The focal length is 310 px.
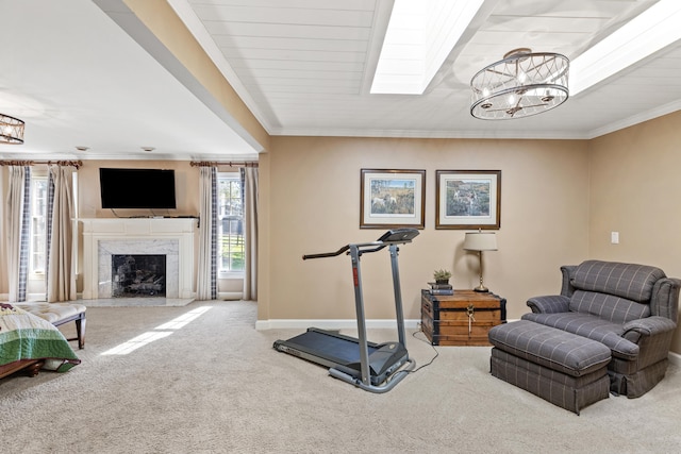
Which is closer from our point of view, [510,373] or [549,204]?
[510,373]

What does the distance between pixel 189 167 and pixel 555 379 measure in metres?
5.73

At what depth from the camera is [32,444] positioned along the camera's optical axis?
1.86m

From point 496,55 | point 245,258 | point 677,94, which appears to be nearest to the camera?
point 496,55

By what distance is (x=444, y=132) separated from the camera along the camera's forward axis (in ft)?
12.7

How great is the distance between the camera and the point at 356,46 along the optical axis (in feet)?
6.59

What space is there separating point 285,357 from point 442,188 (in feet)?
8.76

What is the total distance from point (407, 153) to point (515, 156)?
137cm

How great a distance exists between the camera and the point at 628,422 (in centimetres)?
207

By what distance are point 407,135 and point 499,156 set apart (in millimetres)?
1201

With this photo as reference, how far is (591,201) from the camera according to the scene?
389 centimetres

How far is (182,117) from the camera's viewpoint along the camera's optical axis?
3.56 m

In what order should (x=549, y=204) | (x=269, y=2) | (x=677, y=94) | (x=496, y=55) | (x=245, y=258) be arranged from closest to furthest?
(x=269, y=2) → (x=496, y=55) → (x=677, y=94) → (x=549, y=204) → (x=245, y=258)

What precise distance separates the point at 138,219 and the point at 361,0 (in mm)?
5270

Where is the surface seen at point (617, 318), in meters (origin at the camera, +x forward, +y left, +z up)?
(2.78, -2.45, -0.81)

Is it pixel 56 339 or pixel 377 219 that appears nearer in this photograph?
pixel 56 339

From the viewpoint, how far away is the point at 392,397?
2371 millimetres

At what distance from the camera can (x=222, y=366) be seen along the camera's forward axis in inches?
114

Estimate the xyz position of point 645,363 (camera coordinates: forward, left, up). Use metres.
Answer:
(2.42, -2.34, -1.05)

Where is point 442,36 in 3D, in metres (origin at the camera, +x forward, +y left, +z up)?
(2.08, -0.67, 1.26)

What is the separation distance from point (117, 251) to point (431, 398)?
18.2 feet

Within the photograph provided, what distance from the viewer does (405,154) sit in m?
3.94

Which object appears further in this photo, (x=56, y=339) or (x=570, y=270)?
(x=570, y=270)
